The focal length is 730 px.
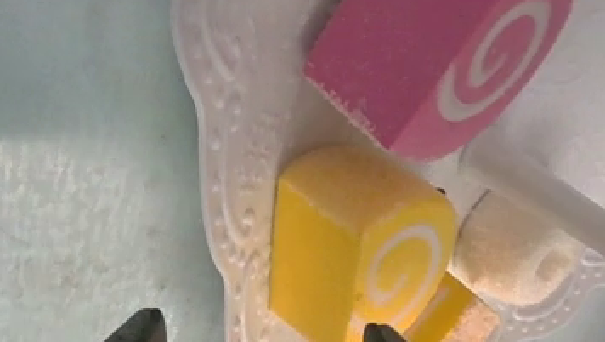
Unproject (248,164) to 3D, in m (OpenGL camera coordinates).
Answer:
(-0.014, 0.001, -0.195)

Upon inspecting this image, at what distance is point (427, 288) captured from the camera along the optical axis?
0.737 ft

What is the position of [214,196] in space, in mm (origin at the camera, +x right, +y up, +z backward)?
(-22, -7, -185)

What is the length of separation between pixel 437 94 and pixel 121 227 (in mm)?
86

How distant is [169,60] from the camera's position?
0.172 metres

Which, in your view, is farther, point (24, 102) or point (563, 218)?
point (563, 218)

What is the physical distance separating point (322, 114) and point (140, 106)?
0.174 ft

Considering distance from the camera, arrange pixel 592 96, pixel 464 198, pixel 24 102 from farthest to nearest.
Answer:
pixel 592 96 → pixel 464 198 → pixel 24 102

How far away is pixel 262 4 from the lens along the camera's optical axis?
0.555 feet

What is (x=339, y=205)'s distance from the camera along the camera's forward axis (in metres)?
0.193

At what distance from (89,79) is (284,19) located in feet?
0.157

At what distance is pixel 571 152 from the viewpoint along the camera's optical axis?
308 millimetres

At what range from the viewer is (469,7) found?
0.165 m

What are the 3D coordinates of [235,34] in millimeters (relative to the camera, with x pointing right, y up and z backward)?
(-15, 30, -168)

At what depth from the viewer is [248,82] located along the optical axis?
18.1cm

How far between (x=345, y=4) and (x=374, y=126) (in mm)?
29

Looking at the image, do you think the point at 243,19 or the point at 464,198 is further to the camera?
the point at 464,198

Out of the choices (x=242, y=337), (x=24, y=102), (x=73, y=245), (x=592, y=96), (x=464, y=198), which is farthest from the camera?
(x=592, y=96)

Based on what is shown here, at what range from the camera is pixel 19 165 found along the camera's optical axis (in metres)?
0.161

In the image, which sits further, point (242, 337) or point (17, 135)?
point (242, 337)

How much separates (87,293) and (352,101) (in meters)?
0.087

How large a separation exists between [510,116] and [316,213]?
0.346ft

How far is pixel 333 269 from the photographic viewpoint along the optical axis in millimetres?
199
